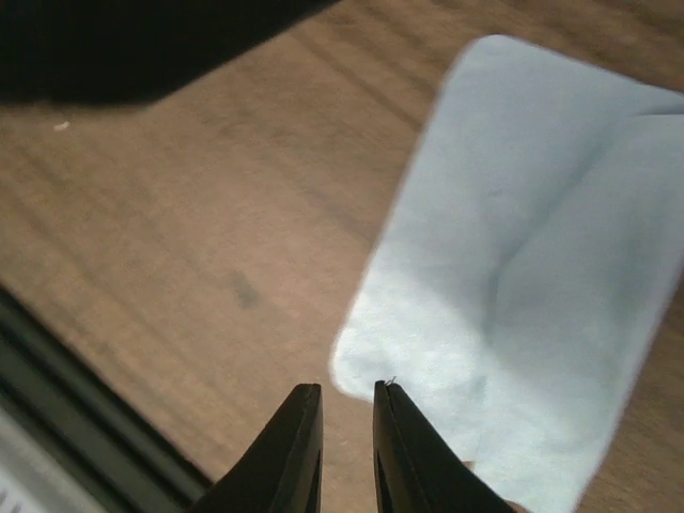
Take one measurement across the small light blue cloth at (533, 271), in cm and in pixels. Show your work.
Physical span ≈ 9.0 cm
Endpoints: (391, 212), (658, 324)
Span in the image = √((658 − 391)² + (324 − 212)²) = 290 px
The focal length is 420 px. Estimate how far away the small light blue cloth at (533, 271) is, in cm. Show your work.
Distance from the camera = focal length × physical span / span in the image = 420 × 9.0 / 290 = 13.0 cm
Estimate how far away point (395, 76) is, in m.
0.137
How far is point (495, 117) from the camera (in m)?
0.130
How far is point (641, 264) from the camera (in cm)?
12.6
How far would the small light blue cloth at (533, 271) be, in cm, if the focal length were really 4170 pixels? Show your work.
Distance from the camera = focal length × physical span / span in the image = 4170 × 9.0 / 290 = 129.4 cm
